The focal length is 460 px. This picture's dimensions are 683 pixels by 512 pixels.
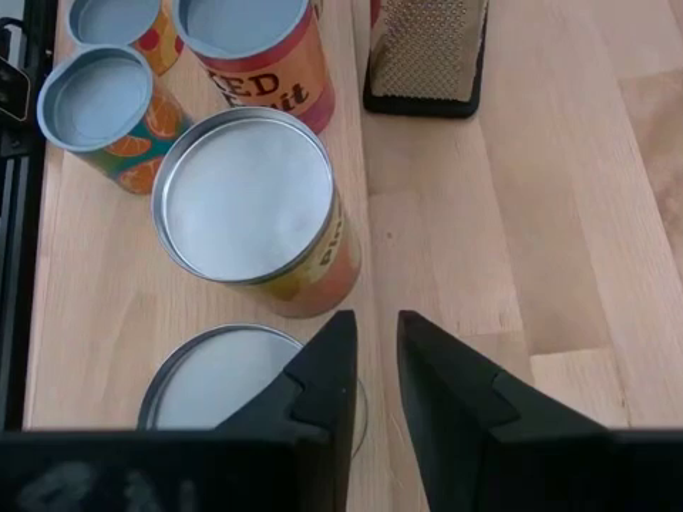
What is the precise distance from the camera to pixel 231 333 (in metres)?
0.148

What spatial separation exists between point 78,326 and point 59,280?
0.108ft

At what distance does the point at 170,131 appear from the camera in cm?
25.2

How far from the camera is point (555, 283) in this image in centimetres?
27.8

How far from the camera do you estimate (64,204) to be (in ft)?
0.943

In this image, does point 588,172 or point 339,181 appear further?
point 588,172

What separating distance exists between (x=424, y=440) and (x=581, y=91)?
0.997 feet

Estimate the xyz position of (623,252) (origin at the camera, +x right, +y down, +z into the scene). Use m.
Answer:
(0.171, -0.002, 0.277)

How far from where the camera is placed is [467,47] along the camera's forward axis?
25.7 centimetres

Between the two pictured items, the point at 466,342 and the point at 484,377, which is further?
the point at 466,342

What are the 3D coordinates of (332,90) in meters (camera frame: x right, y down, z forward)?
(-0.005, -0.098, 0.269)

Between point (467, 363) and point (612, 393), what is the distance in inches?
9.18

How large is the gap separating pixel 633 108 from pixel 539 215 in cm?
9.8

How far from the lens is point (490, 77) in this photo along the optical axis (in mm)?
320

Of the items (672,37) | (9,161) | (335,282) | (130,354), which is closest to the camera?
(335,282)

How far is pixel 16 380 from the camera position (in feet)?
1.028

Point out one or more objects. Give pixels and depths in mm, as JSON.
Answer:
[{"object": "red-orange can", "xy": [258, 53], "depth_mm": 196}]

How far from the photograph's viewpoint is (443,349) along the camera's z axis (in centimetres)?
8.1
